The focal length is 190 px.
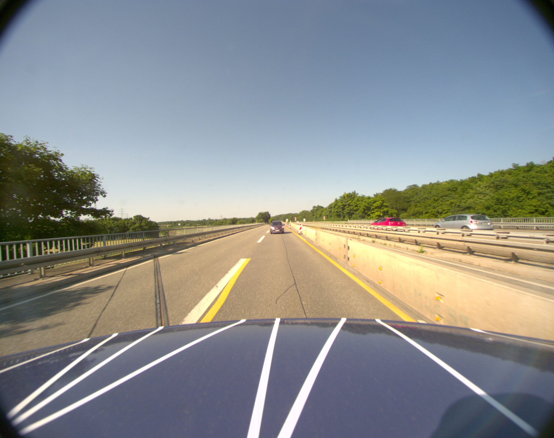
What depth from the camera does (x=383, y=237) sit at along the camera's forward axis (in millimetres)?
12107

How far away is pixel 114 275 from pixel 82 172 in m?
8.01

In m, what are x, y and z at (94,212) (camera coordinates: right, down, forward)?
(-9.51, -0.47, 10.05)

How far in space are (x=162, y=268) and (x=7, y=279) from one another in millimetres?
3287

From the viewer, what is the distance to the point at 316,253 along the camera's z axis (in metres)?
9.45

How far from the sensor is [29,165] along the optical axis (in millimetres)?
7852

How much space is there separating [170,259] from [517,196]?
49331 mm

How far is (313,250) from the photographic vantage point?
10719mm

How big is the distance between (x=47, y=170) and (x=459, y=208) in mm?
57258

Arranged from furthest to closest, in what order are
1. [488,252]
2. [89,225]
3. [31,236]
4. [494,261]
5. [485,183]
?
[485,183] → [89,225] → [31,236] → [494,261] → [488,252]

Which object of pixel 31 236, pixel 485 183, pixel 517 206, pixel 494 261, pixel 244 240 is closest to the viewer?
pixel 494 261

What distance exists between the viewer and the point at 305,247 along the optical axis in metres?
11.6

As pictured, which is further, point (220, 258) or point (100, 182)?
point (100, 182)

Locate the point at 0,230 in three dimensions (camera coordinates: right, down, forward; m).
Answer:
(-9.62, 0.31, 6.73)

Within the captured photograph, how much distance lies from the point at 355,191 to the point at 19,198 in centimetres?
7047

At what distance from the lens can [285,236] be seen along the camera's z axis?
20233 millimetres

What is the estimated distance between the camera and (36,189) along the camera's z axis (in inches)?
315

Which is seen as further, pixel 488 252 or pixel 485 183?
pixel 485 183

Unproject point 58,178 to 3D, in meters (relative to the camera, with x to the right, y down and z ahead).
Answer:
(-9.36, -1.81, 8.30)

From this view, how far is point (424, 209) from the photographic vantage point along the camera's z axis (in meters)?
48.3

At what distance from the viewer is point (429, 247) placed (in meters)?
9.77

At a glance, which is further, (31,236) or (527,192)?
(527,192)

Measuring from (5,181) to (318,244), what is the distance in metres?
12.9
